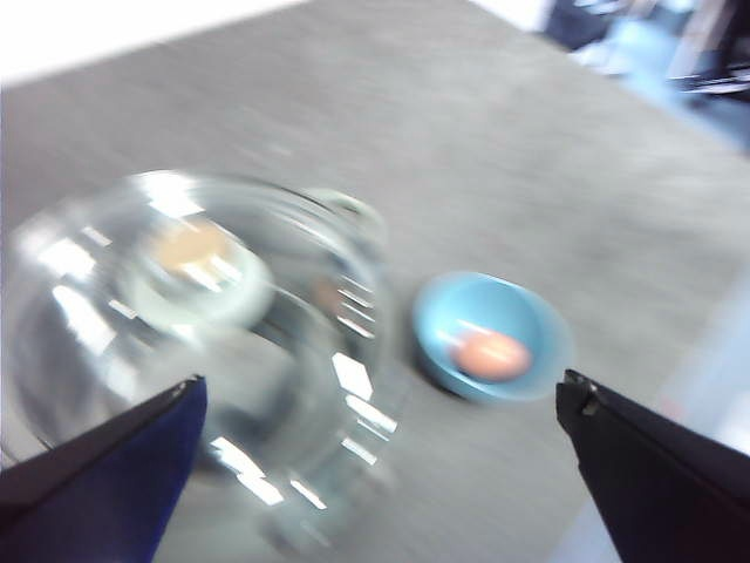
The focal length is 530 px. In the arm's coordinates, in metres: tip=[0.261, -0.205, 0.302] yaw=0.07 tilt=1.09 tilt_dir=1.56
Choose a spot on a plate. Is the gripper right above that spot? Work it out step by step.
Plate: at (444, 318)
Where the gripper would land: below the picture
Error right in the picture ≈ 0.093 m
Error up in the picture ≈ 0.228 m
Picture right, in the arm's axes = (cos(yaw), sin(yaw)) = (cos(0.07), sin(0.07)) = (0.998, 0.070)
Picture up, in the arm's axes = (-sin(yaw), cos(yaw)) = (-0.070, 0.998)
Move = error right × picture right + error up × picture up = 0.093 × (0.998, 0.070) + 0.228 × (-0.070, 0.998) = (0.077, 0.234) m
New position = tip + move = (0.261, -0.205) + (0.077, 0.234) = (0.338, 0.029) m
Distance to move = √(0.077² + 0.234²) = 0.246 m
Lined up (within 0.02 m)? 0.246 ≥ 0.02, so no
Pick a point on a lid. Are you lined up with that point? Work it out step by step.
Lid: at (176, 318)
Where the gripper would land: below the picture
Error right in the picture ≈ -0.093 m
Error up in the picture ≈ 0.106 m
Picture right, in the arm's axes = (cos(yaw), sin(yaw)) = (cos(0.07), sin(0.07)) = (0.998, 0.070)
Picture up, in the arm's axes = (-sin(yaw), cos(yaw)) = (-0.070, 0.998)
Move = error right × picture right + error up × picture up = -0.093 × (0.998, 0.070) + 0.106 × (-0.070, 0.998) = (-0.100, 0.099) m
New position = tip + move = (0.261, -0.205) + (-0.100, 0.099) = (0.161, -0.106) m
Distance to move = √((-0.100)² + 0.099²) = 0.141 m
Lined up (within 0.02 m)? 0.141 ≥ 0.02, so no
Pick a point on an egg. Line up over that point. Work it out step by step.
Egg: at (490, 355)
Where the gripper would land: below the picture
Error right in the picture ≈ 0.123 m
Error up in the picture ≈ 0.177 m
Picture right, in the arm's axes = (cos(yaw), sin(yaw)) = (cos(0.07), sin(0.07)) = (0.998, 0.070)
Picture up, in the arm's axes = (-sin(yaw), cos(yaw)) = (-0.070, 0.998)
Move = error right × picture right + error up × picture up = 0.123 × (0.998, 0.070) + 0.177 × (-0.070, 0.998) = (0.110, 0.185) m
New position = tip + move = (0.261, -0.205) + (0.110, 0.185) = (0.371, -0.020) m
Distance to move = √(0.110² + 0.185²) = 0.215 m
Lined up before the move (within 0.02 m)? 0.215 ≥ 0.02, so no
